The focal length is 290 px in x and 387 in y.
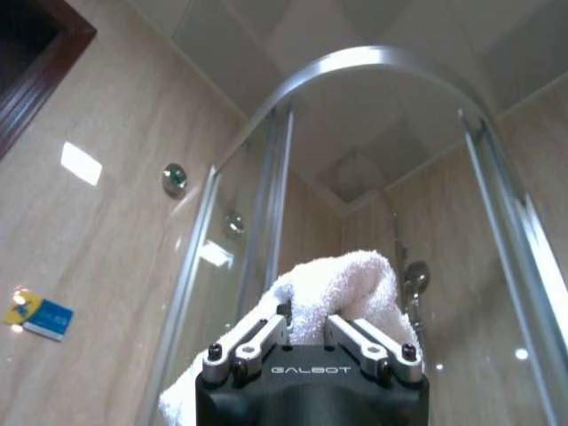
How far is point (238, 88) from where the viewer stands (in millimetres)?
1360

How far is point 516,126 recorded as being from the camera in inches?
46.18

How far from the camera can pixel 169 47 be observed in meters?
1.263

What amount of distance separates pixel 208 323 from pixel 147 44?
0.909 m

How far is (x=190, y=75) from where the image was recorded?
1302 millimetres

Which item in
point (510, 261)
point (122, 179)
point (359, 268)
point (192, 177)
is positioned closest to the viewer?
point (359, 268)

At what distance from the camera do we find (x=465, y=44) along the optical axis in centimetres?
107.9

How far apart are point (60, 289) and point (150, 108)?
58.2 centimetres

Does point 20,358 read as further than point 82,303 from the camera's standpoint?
No

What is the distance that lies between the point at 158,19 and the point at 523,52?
1.437 meters

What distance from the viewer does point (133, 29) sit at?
116.8cm

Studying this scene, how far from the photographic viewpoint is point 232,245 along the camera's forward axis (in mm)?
882

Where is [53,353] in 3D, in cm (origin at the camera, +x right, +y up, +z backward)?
(-58.8, -26.5, -71.9)

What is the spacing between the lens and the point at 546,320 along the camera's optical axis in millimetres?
575

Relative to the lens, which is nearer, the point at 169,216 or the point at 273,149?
the point at 273,149

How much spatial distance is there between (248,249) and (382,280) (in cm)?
54.2

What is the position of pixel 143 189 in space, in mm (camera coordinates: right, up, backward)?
(-496, 64, -995)

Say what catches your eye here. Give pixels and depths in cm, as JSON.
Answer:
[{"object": "towel", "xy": [342, 284], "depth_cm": 18.0}]
